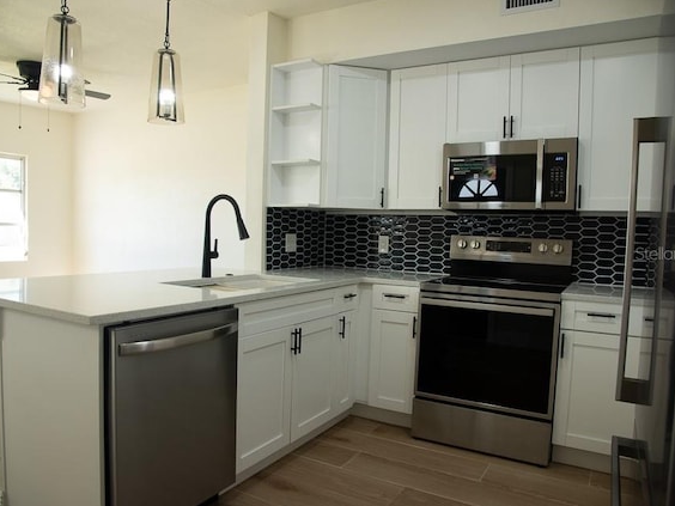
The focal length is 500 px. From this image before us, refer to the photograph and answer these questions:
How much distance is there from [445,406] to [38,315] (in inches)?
83.3

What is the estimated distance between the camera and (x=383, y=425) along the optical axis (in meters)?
3.16

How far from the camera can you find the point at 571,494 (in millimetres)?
2376

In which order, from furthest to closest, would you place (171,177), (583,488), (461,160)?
(171,177) → (461,160) → (583,488)

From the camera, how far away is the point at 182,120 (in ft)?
8.41

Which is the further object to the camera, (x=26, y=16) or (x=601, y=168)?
(x=26, y=16)

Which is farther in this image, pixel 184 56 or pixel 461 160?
pixel 184 56

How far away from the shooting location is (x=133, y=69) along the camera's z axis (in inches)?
179

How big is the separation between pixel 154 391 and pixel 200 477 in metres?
0.48

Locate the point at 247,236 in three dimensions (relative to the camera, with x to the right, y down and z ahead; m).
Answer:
(-0.48, -0.09, 2.65)

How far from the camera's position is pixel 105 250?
628cm

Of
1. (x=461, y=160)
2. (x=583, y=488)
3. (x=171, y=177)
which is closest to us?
(x=583, y=488)

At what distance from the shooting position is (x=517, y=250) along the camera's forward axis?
318cm

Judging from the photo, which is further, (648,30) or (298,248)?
(298,248)

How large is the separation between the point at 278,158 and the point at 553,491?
2434 mm

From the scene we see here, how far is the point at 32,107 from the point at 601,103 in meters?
6.22

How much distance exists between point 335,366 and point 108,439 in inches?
60.5

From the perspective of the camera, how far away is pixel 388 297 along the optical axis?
3.11m

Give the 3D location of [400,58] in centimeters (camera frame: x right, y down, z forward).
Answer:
(39, -121, 312)

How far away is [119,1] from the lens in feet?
10.2

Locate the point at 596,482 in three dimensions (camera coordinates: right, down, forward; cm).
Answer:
(128, 113, 250)

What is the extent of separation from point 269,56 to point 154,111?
107 centimetres

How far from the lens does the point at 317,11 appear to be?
128 inches
